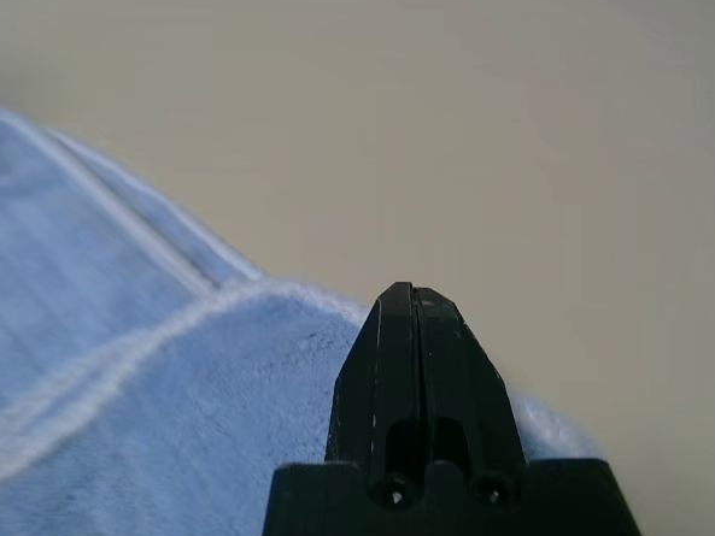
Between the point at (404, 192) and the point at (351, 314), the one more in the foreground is the point at (351, 314).
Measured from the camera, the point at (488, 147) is 0.210m away.
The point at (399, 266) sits 0.168m from the camera.
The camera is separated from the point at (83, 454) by 0.118m.
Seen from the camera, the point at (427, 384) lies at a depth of 0.083m.
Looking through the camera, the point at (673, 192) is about 0.189m away.
